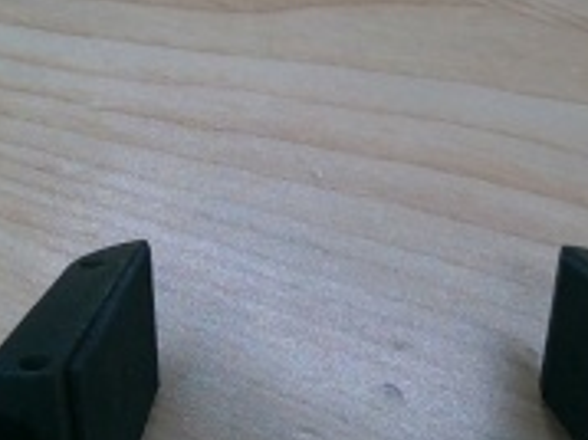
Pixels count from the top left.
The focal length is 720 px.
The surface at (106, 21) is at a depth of 14.7 centimetres.
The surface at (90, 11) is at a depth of 14.9 centimetres.
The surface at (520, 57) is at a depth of 14.3 centimetres.
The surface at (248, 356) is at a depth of 10.9 centimetres.
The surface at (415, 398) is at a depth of 10.5 centimetres.
